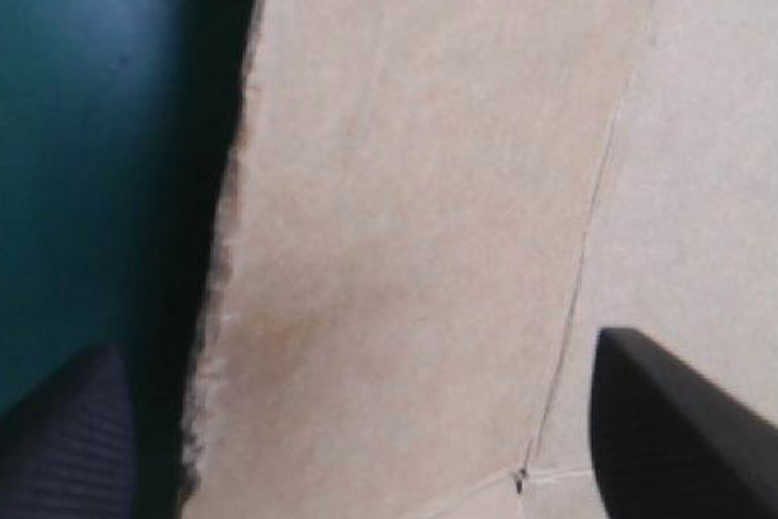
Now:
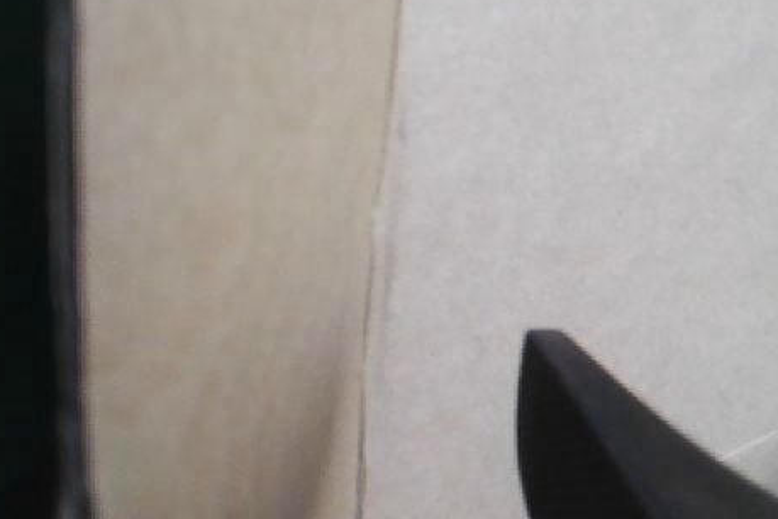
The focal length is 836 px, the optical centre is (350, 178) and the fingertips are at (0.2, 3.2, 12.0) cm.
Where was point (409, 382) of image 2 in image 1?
[619, 261]
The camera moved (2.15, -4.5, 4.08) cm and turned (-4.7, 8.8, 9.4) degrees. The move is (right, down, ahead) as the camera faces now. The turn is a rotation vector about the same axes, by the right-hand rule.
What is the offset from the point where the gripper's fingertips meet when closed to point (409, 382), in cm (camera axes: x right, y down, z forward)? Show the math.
Same point in image 1: (619, 261)
Lens distortion: small
Without the rotation = (619, 261) rotated by (4.7, -8.8, -9.4) degrees = (487, 158)
Parallax in y = 158 - 382 = -224 px
Pixels from centre = 158 - 178 = -20 px
Depth = (focal length * move down - pixels from centre * move ahead) / parallax = (836 * (-4.5) - (-20) * 4.08) / (-224) = (-3762 - (-81.6)) / (-224) = -3680.4 / (-224) = 16.4 cm
Right of the camera = (x - centre x) * depth / focal length = (409 - 350) * 16.4 / 836 = 1.2 cm
Down from the camera = (y - centre y) * depth / focal length = (382 - 178) * 16.4 / 836 = 4.0 cm
Offset = (right, down, depth) - fingertips = (1.2, 4.0, 16.4) - (0.2, 3.2, 12.0) = (1.0, 0.8, 4.4) cm
Would the fingertips close on that exact spot? no
